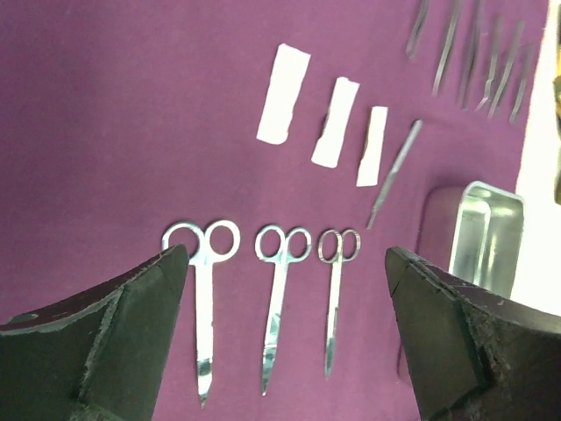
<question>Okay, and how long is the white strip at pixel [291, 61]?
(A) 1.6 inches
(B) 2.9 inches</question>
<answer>(B)</answer>
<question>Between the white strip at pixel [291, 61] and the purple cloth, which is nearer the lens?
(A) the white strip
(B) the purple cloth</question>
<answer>(B)</answer>
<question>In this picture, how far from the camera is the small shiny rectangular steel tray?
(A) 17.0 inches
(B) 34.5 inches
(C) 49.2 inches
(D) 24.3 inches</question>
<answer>(A)</answer>
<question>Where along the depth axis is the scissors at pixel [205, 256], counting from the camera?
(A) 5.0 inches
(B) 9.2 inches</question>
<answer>(B)</answer>
